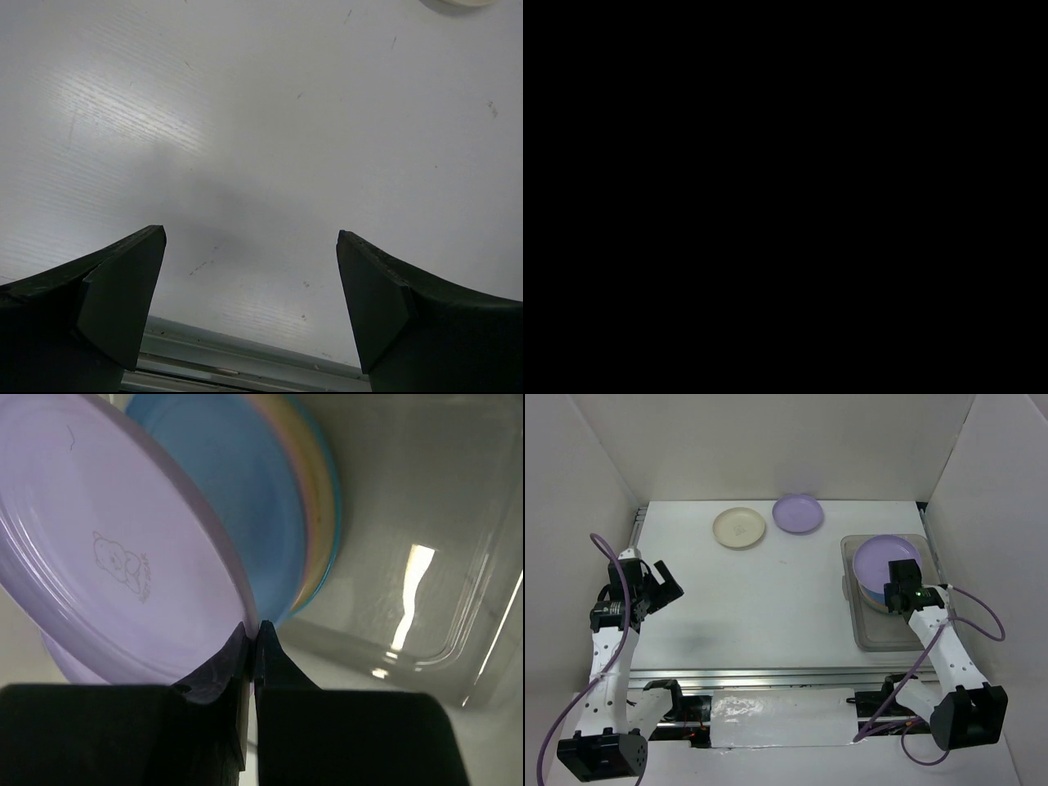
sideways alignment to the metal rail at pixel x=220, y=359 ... left: 0.040 meters
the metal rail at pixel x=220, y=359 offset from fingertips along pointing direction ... 0.007 meters
